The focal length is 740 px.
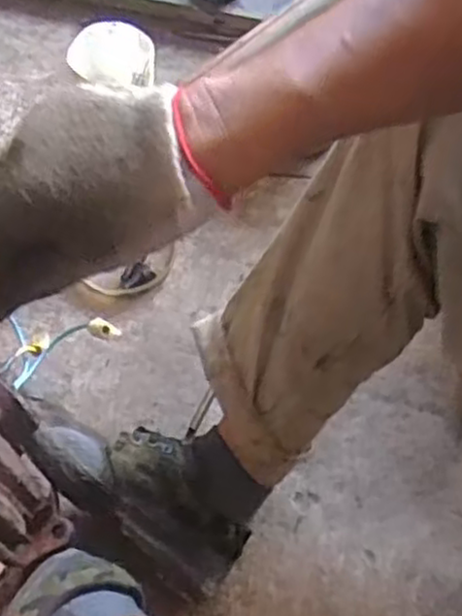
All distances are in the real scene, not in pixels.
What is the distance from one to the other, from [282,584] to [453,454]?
21.2 cm

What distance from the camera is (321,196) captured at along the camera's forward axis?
1.893ft

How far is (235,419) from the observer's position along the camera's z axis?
0.624 m

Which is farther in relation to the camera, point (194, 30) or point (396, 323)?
point (194, 30)

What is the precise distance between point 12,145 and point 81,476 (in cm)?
35.3

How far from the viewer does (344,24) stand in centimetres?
35.2

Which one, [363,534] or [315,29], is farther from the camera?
[363,534]

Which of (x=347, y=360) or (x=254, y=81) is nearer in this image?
(x=254, y=81)

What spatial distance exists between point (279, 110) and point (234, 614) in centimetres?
49.5

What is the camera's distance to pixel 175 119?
33.6 cm

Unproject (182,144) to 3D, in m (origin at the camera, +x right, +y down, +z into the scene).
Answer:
(-0.022, -0.074, 0.332)

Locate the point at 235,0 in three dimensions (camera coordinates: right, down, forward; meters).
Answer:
(0.006, -0.405, 0.967)

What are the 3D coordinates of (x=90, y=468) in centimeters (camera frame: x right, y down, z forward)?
(-11.7, 13.4, 61.6)

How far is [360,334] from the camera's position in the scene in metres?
0.568

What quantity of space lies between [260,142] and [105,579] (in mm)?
368

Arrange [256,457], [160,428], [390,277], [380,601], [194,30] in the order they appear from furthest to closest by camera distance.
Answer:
[194,30] → [160,428] → [380,601] → [256,457] → [390,277]

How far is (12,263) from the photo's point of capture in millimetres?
347

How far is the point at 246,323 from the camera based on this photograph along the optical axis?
2.093 ft

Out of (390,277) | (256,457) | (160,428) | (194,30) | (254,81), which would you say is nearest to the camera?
(254,81)

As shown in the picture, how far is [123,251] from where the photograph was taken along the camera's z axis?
0.352 m

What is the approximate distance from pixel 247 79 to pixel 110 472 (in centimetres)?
38.3

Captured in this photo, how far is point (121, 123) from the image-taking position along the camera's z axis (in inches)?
13.28

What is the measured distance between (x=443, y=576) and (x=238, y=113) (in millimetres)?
520
